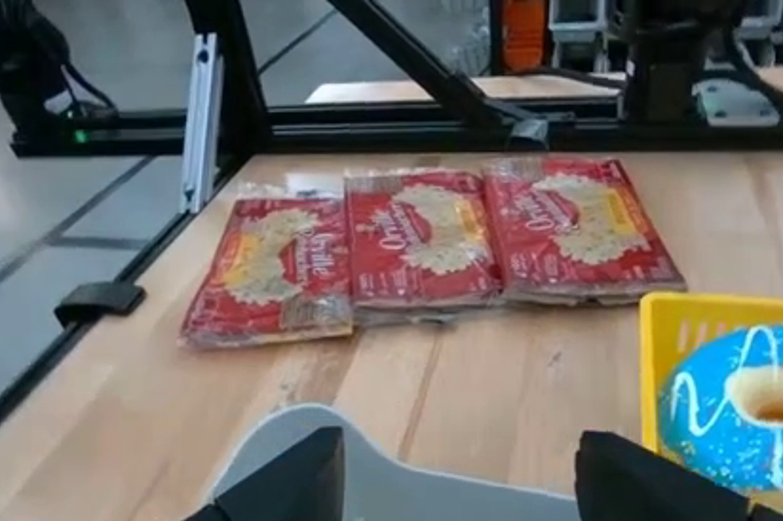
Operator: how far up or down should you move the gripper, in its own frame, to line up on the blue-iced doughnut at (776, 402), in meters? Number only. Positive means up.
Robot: -0.040
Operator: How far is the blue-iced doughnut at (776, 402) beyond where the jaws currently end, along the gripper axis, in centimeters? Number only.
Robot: 10.2
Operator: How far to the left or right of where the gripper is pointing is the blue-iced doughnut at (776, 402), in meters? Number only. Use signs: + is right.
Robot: 0.125
